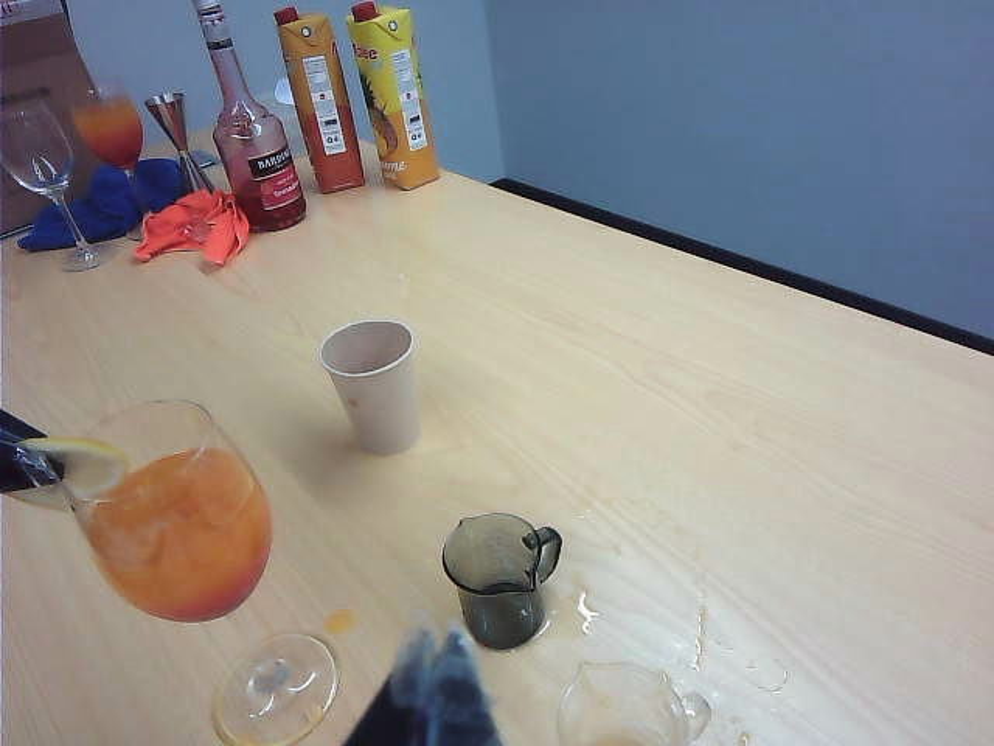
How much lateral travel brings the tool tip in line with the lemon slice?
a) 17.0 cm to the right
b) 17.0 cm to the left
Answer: b
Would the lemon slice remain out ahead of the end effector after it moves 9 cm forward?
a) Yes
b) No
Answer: a
